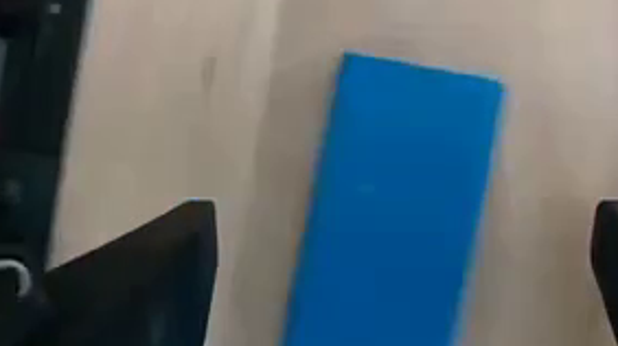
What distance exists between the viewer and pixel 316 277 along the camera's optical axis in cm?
12.3

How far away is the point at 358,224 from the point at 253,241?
28 mm

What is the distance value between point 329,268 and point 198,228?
0.034m

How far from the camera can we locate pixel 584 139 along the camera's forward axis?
12.1 cm

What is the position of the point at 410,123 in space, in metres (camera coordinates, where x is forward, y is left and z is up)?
(0.117, -0.017, 0.008)

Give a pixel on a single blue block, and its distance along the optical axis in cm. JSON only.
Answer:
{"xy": [384, 266], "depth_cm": 11.9}

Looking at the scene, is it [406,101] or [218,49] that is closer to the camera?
[406,101]

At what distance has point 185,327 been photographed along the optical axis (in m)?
0.093

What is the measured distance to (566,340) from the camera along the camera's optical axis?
0.124 meters

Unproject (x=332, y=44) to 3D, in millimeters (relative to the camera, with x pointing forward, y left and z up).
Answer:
(134, -5, 25)

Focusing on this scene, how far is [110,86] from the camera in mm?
148

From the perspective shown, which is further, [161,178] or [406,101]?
[161,178]

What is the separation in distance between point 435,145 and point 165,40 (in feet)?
0.203

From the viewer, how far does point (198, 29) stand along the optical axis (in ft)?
0.467

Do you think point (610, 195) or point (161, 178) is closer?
point (610, 195)

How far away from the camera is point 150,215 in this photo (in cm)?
14.6

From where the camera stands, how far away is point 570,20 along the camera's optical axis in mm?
121

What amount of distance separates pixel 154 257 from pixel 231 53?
0.066m
